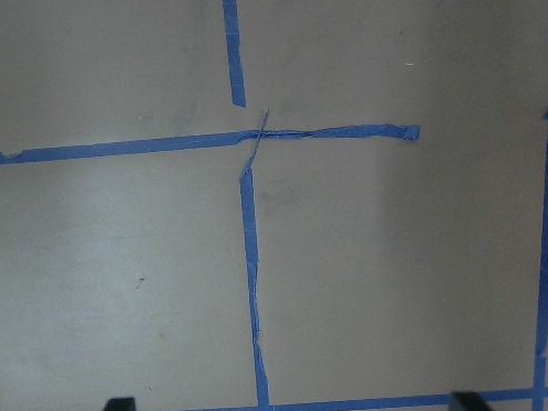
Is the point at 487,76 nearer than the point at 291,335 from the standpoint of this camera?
Yes

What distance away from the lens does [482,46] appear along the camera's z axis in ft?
1.270

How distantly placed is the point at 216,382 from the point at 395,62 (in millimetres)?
305

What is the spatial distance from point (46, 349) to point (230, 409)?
170mm

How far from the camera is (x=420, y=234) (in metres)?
0.418

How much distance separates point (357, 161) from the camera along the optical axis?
0.404 meters

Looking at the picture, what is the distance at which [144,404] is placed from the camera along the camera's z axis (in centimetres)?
44.9

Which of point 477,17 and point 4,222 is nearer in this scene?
point 477,17

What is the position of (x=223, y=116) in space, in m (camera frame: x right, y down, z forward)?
(-0.039, -0.069, 0.395)

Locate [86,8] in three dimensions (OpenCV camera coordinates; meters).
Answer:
(-0.139, -0.146, 0.375)

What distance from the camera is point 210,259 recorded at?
420 millimetres

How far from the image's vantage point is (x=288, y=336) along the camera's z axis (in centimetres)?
43.6

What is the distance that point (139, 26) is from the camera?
1.244ft

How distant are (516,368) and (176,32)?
397 millimetres

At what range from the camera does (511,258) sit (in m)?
0.423

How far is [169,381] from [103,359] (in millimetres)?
61

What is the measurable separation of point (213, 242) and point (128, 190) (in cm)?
8.1

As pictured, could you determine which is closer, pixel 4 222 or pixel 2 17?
pixel 2 17

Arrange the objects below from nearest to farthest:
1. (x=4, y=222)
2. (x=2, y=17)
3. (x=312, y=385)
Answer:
(x=2, y=17) → (x=4, y=222) → (x=312, y=385)

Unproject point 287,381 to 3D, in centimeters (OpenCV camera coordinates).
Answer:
(1.2, 15.5, 44.5)

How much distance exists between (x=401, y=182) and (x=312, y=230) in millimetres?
80

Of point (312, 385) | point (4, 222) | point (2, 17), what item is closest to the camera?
point (2, 17)

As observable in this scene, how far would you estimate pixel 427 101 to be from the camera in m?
0.395
